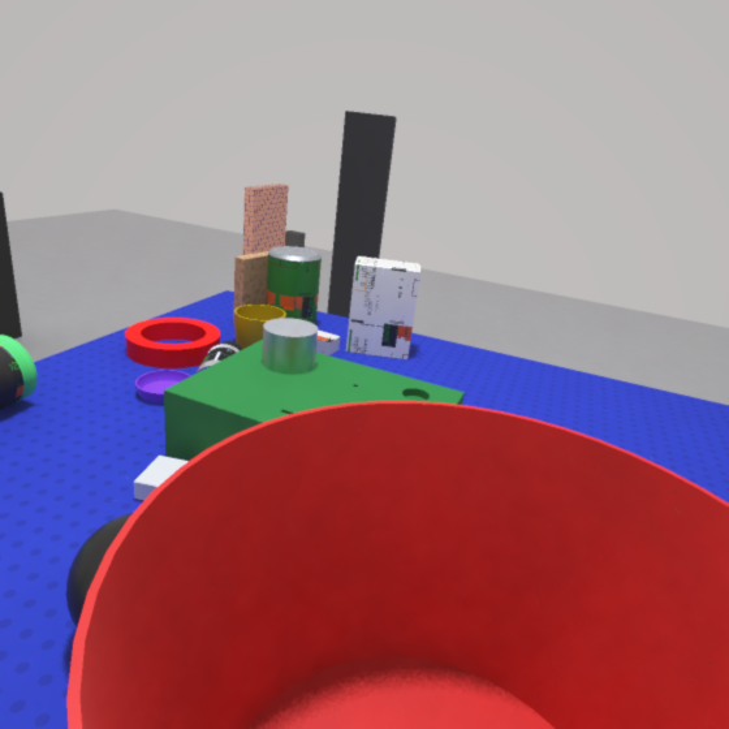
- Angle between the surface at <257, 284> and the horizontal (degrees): 90
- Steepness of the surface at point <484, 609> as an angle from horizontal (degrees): 81
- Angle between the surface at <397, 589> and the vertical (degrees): 9
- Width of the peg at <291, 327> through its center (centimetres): 5
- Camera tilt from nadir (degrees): 67
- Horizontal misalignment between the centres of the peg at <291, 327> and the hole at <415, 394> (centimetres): 13
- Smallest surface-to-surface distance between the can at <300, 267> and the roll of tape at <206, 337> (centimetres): 9
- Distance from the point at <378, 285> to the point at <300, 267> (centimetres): 12
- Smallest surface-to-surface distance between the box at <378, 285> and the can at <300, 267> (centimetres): 6
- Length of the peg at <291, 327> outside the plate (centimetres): 4
